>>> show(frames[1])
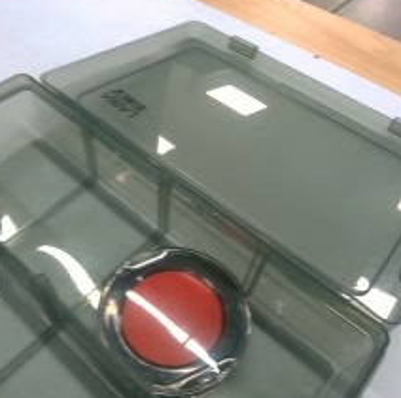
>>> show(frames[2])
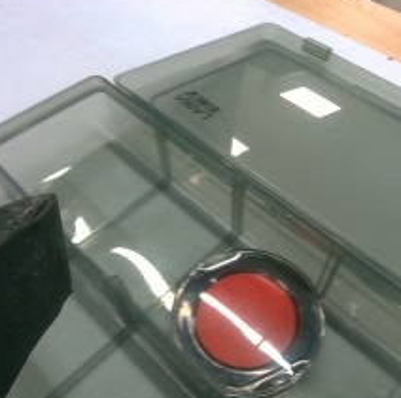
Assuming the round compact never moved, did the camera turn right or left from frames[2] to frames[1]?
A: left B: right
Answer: B
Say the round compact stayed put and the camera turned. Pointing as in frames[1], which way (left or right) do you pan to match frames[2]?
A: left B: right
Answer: A
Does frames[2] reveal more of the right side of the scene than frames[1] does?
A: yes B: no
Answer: B
